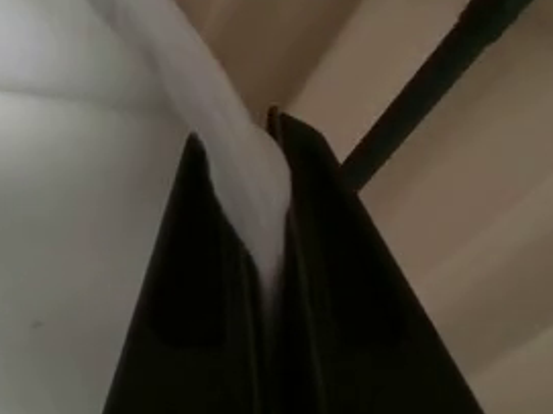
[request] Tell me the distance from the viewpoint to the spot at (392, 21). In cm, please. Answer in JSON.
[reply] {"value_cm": 52.4}
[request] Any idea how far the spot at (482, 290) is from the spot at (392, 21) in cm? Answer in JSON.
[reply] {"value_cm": 32.8}
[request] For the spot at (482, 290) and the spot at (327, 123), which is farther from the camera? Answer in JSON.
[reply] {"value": "spot at (482, 290)"}
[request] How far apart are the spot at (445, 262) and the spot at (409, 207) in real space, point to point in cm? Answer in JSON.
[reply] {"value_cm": 7.5}
